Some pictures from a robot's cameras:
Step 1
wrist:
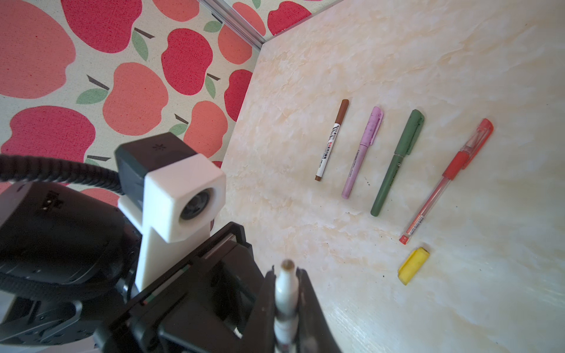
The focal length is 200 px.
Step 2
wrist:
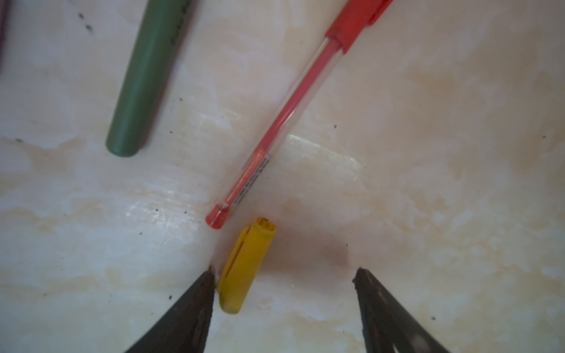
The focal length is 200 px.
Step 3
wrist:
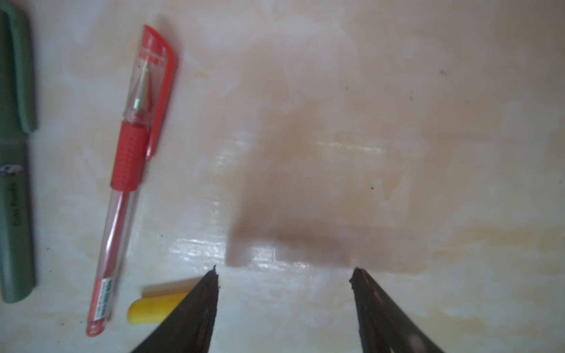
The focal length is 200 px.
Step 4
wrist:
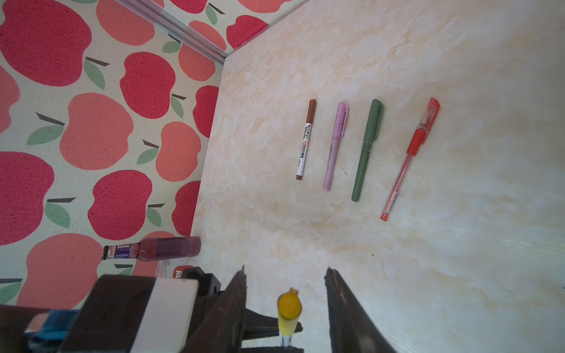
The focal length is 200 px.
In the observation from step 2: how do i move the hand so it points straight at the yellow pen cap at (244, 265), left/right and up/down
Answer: left by 1.7 centimeters, up by 1.2 centimeters
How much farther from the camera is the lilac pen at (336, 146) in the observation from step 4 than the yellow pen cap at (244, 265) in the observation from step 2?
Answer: 23.1 centimeters
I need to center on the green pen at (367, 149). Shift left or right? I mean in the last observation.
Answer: right
